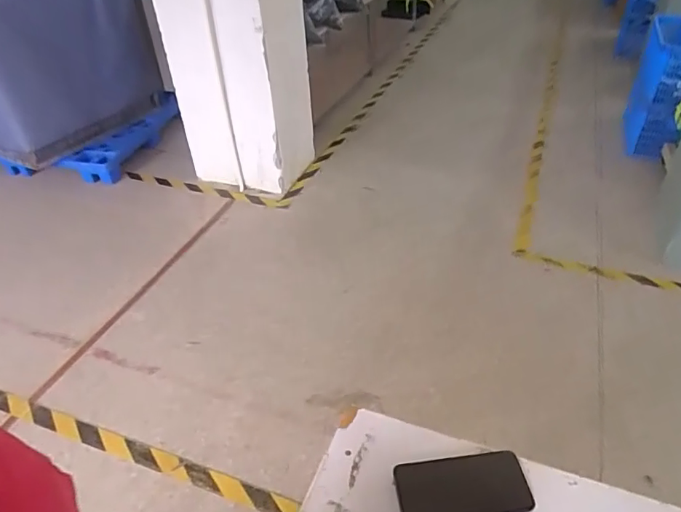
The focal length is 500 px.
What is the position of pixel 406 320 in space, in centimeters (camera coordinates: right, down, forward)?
(26.7, 25.9, 200.4)

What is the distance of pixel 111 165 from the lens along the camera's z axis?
8.747 ft

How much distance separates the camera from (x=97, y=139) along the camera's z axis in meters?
2.425

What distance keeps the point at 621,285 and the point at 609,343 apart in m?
0.260

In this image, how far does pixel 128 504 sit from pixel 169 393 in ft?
1.224

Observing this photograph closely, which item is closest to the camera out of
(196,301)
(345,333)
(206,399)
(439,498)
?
(439,498)

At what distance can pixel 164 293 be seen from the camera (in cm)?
221.6

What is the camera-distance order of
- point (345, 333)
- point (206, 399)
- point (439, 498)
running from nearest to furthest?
point (439, 498)
point (206, 399)
point (345, 333)

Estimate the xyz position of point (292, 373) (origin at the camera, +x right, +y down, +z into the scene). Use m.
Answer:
(-0.168, 0.409, 1.751)

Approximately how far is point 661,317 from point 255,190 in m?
2.038

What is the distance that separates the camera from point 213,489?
1.463m

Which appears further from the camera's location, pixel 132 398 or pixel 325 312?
pixel 325 312

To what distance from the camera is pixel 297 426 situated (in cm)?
159.4

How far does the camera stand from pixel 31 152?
8.049 feet

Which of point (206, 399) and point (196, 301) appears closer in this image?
point (206, 399)

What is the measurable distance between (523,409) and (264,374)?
0.866 m

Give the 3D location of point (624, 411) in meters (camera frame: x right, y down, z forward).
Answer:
(1.218, 0.664, 2.088)

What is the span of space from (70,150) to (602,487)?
2.600 m

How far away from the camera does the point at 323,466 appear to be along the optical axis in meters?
0.669

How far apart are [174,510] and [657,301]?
2.003 m

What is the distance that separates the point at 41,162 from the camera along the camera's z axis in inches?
96.98

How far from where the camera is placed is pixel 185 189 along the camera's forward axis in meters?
2.843

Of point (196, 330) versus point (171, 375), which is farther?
point (196, 330)
